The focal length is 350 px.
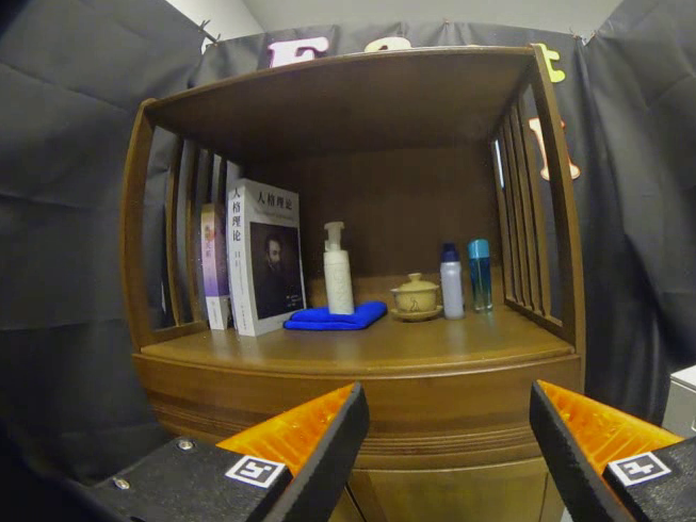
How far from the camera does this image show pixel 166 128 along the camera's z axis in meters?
0.49

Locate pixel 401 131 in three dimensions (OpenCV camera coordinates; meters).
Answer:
(0.086, -0.267, 0.587)

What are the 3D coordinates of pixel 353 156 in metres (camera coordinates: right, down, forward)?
(0.003, -0.252, 0.711)

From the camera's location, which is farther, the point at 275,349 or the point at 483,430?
the point at 275,349

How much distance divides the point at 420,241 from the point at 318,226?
21.5 cm

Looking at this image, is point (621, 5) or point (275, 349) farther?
point (621, 5)

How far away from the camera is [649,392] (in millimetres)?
800

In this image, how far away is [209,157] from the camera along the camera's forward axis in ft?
2.02

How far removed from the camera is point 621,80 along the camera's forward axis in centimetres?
88.6

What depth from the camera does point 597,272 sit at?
105.9 cm

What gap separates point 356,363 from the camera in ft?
1.17

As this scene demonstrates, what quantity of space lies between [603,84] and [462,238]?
1.20m

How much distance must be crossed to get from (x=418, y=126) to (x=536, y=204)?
282 mm

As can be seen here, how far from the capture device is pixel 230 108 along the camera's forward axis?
0.46 m

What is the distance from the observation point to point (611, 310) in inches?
39.76

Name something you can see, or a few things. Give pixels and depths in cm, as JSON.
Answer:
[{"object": "wooden cabinet", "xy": [437, 408], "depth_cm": 30.8}]

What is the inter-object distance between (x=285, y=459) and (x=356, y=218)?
63.8 centimetres

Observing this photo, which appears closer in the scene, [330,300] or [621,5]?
[330,300]
